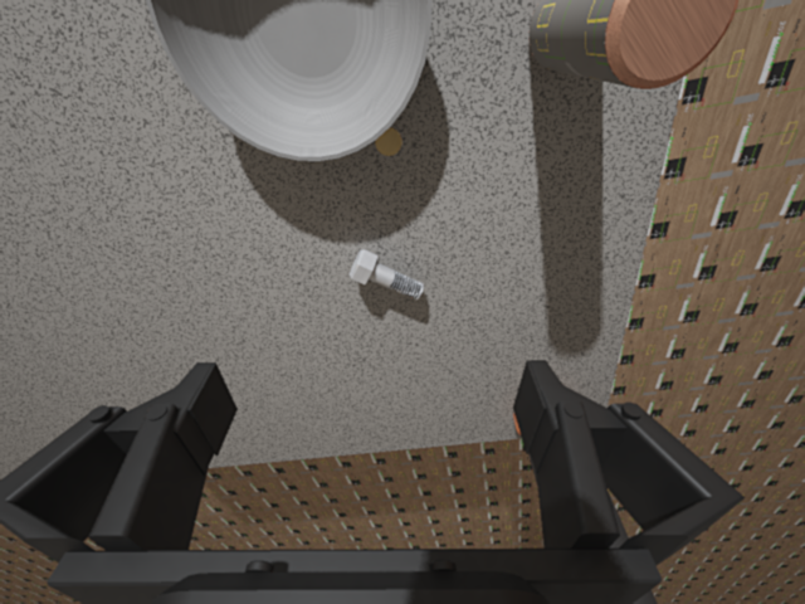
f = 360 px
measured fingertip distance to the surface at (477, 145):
26.1 centimetres.
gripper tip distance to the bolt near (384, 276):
24.7 centimetres.
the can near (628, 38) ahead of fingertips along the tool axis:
11.7 centimetres.
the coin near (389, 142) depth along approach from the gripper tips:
24.9 centimetres.
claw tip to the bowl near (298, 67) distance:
26.7 centimetres.
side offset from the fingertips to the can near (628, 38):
10.8 centimetres to the right.
